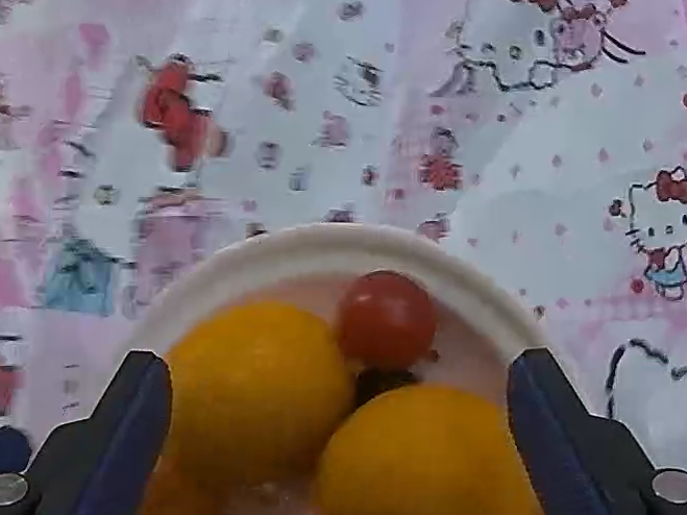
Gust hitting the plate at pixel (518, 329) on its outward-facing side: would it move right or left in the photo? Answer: left
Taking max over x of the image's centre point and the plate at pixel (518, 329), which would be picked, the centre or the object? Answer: the object
